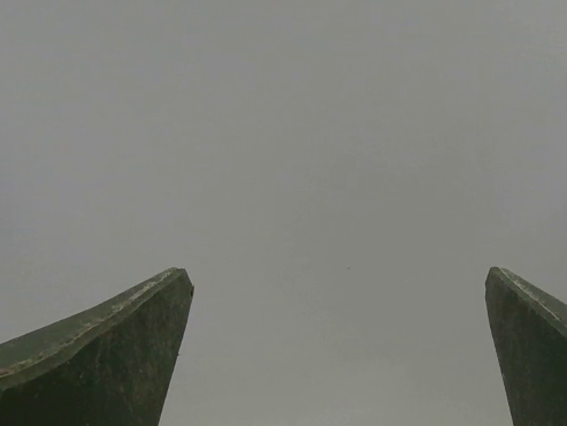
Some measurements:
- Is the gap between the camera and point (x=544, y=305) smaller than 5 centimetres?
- No.
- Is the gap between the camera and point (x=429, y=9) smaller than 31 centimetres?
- No.
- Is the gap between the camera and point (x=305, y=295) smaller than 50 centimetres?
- No.
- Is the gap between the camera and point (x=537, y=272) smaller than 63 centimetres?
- No.
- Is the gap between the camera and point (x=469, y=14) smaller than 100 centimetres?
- Yes.
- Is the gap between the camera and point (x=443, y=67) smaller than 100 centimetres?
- Yes.
